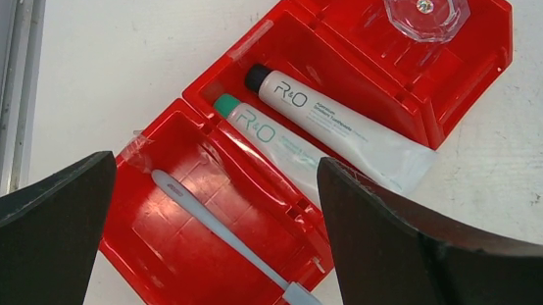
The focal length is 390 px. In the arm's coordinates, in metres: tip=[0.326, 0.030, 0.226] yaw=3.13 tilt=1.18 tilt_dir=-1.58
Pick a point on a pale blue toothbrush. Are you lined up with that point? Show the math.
Pale blue toothbrush: at (234, 243)
Spot straight below the gripper: (230, 204)
Offset right in the picture ≈ 0.004 m
Offset up in the picture ≈ -0.033 m
Picture right, in the arm's axes = (cos(yaw), sin(yaw)) = (cos(3.13), sin(3.13)) = (-1.000, 0.012)
Picture up, in the arm's axes = (-sin(yaw), cos(yaw)) = (-0.012, -1.000)
Move = offset right × picture right + offset up × picture up = 0.004 × (-1.000, 0.012) + (-0.033) × (-0.012, -1.000) = (-0.004, 0.033) m
Goal = tip + move = (0.326, 0.030) + (-0.004, 0.033) = (0.322, 0.063) m
Length of the move = √((-0.004)² + 0.033²) = 0.033 m
Lined up (within 0.02 m)? 0.033 ≥ 0.02, so no
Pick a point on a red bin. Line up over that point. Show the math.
Red bin: at (162, 281)
Spot straight below the gripper: (230, 204)
Offset right in the picture ≈ -0.052 m
Offset up in the picture ≈ -0.063 m
Picture right, in the arm's axes = (cos(yaw), sin(yaw)) = (cos(3.13), sin(3.13)) = (-1.000, 0.012)
Picture up, in the arm's axes = (-sin(yaw), cos(yaw)) = (-0.012, -1.000)
Move = offset right × picture right + offset up × picture up = -0.052 × (-1.000, 0.012) + (-0.063) × (-0.012, -1.000) = (0.053, 0.062) m
Goal = tip + move = (0.326, 0.030) + (0.053, 0.062) = (0.379, 0.092) m
Length of the move = √(0.053² + 0.062²) = 0.082 m
Lined up already (within 0.02 m)? 0.082 ≥ 0.02, so no
